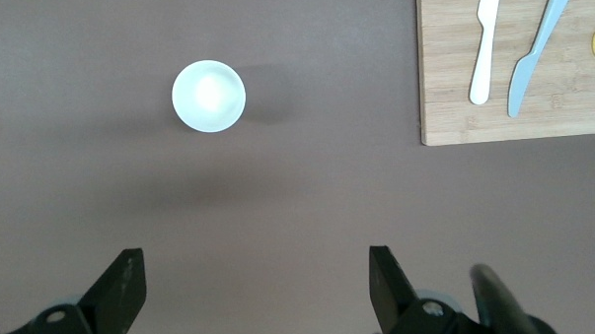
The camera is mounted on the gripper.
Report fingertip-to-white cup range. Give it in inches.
I'd put it at 11.7 inches.

